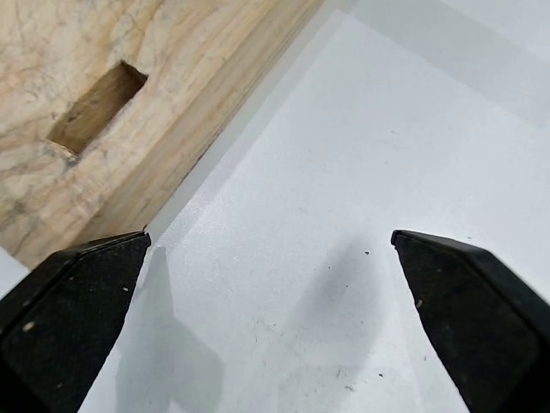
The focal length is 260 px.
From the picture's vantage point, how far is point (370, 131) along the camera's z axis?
131 millimetres

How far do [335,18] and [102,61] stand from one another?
124 mm

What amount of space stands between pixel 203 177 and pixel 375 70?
0.352 feet

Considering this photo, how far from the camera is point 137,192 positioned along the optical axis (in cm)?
8.6

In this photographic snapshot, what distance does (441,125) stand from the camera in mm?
132

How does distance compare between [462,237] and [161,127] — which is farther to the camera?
[462,237]

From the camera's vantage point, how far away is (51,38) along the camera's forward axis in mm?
90

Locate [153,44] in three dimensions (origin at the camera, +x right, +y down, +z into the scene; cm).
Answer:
(-4.1, -6.1, 9.0)

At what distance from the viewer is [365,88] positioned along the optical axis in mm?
136

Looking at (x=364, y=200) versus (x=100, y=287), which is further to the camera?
(x=364, y=200)

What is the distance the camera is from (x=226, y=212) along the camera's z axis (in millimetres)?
118

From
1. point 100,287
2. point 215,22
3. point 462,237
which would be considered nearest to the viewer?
point 100,287

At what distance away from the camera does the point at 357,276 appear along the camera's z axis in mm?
113

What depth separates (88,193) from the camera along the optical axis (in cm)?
7.7

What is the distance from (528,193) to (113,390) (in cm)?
20.1

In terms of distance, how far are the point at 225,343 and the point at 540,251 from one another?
0.479ft

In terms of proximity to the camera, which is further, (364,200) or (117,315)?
(364,200)

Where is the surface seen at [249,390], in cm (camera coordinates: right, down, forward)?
(-0.9, 6.5, 10.2)

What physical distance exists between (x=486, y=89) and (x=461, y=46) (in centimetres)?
2.9

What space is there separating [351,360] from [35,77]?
154mm

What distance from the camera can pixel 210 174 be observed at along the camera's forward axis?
12.2 centimetres

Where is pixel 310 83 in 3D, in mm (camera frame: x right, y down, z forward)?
(20, -72, 136)

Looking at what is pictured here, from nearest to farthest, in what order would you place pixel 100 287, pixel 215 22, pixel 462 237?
pixel 100 287 < pixel 215 22 < pixel 462 237
